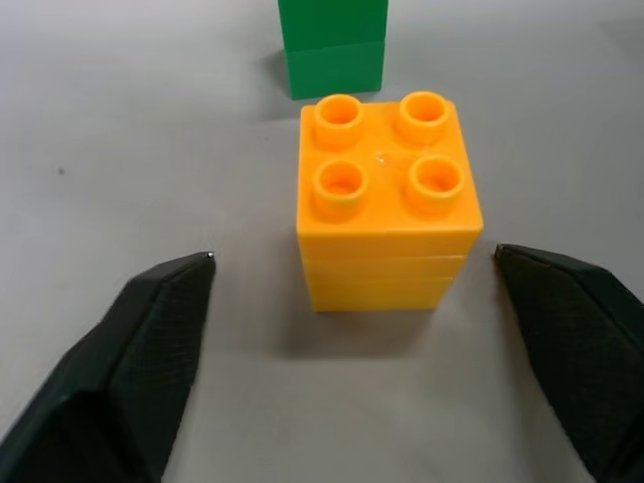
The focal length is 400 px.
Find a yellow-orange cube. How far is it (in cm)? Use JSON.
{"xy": [384, 200], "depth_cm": 6.8}
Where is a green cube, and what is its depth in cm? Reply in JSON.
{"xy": [333, 46], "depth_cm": 11.4}
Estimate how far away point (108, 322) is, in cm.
6.3
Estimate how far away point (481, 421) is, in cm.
8.0
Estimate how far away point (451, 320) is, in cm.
9.1
